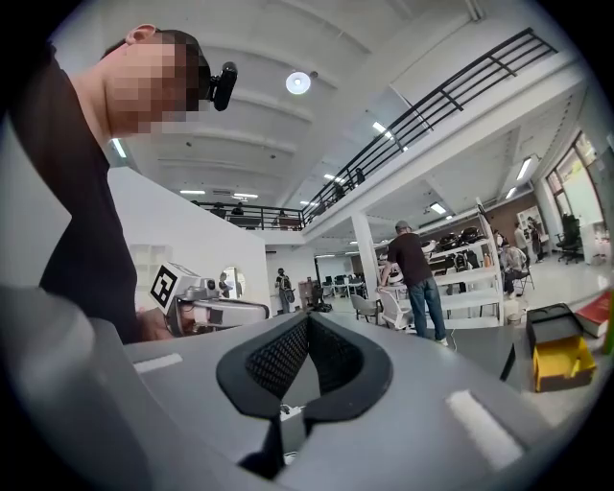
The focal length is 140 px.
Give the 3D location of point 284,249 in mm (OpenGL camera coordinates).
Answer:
(-994, -385, -5725)

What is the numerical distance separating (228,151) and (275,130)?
2.14m

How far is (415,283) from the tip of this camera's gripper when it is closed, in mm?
2000

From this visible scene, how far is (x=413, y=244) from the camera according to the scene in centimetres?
163.0

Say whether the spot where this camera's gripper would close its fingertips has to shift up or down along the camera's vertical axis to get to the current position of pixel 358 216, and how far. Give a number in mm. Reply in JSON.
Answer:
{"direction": "up", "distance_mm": 576}

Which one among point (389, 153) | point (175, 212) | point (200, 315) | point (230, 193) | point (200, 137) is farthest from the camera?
point (230, 193)

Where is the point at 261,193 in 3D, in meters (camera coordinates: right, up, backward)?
(-2.785, 2.740, -7.979)

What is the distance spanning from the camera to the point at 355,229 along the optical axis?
3099 millimetres

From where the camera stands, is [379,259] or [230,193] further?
[230,193]

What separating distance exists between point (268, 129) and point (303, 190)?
3855 mm

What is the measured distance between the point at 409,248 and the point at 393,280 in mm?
1113

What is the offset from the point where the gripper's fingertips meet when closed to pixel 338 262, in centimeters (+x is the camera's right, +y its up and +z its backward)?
(133.8, -96.5, -642.5)

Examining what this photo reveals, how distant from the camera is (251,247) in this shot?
2752 millimetres

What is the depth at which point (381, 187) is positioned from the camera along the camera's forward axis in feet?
8.16

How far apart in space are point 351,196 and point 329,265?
154.04 inches

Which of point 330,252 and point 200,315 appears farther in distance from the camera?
point 330,252

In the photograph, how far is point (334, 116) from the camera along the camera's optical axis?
371.5 cm

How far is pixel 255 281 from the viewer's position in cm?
254.2

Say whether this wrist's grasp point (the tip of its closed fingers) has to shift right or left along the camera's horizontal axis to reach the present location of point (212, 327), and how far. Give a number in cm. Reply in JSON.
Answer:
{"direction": "left", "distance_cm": 13.5}

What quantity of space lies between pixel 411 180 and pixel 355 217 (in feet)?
4.51

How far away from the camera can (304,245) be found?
5356 mm

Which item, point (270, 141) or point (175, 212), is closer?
point (175, 212)

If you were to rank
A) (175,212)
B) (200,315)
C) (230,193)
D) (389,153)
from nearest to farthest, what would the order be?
(200,315) → (175,212) → (389,153) → (230,193)

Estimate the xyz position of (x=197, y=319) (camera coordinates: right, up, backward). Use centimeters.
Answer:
(-16.3, -11.6, -16.3)

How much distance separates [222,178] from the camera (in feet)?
20.86

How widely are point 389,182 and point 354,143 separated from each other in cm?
412.5

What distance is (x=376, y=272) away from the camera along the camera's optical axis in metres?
2.69
